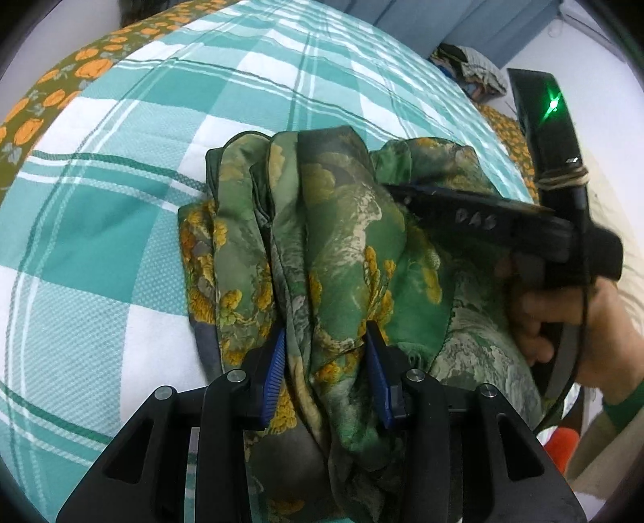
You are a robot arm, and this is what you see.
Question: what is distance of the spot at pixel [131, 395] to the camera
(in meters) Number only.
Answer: 0.079

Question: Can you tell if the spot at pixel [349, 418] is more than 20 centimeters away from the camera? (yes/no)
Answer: No

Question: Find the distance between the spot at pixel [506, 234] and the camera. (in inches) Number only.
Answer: 3.8

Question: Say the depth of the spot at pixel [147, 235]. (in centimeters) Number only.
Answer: 11.3

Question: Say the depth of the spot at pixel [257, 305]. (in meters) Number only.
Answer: 0.112

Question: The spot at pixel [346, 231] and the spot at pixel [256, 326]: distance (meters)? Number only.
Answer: 0.059

